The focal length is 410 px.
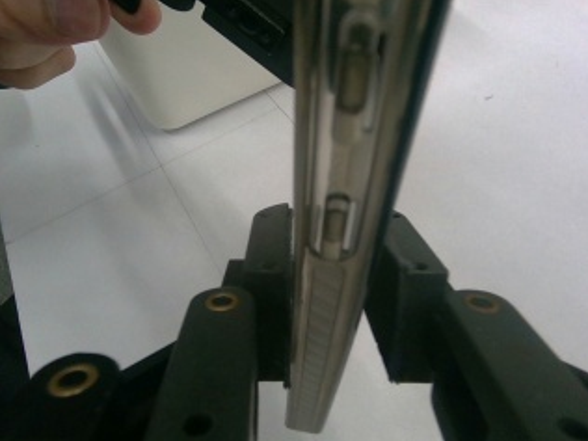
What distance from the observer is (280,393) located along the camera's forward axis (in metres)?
0.187

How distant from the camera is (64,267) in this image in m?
0.236

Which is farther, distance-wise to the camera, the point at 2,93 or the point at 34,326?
the point at 2,93

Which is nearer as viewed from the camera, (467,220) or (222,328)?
(222,328)

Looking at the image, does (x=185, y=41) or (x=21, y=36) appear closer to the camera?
(x=21, y=36)

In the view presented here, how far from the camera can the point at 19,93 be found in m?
0.330

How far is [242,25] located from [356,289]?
0.260 ft

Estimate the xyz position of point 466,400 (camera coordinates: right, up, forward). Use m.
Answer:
(0.027, -0.028, 0.064)

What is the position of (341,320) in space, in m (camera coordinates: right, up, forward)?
(0.008, -0.018, 0.072)

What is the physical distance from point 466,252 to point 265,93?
0.587 ft

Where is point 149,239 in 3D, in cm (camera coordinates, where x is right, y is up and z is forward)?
(-8.6, -1.1, 24.0)

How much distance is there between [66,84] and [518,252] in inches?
13.88

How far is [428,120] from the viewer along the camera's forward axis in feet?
0.881

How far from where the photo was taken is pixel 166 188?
26.0cm

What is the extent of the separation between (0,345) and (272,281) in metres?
0.296

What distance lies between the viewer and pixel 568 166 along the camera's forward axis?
0.777 feet

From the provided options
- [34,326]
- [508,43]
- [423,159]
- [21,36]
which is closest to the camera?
[21,36]

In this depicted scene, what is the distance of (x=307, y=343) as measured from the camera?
0.077m

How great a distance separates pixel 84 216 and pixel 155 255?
0.200 ft

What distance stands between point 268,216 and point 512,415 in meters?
0.074

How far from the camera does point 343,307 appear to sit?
70 millimetres

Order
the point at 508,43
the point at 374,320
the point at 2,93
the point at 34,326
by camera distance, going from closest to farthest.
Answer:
the point at 374,320
the point at 34,326
the point at 508,43
the point at 2,93

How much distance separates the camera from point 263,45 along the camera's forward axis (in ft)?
0.362
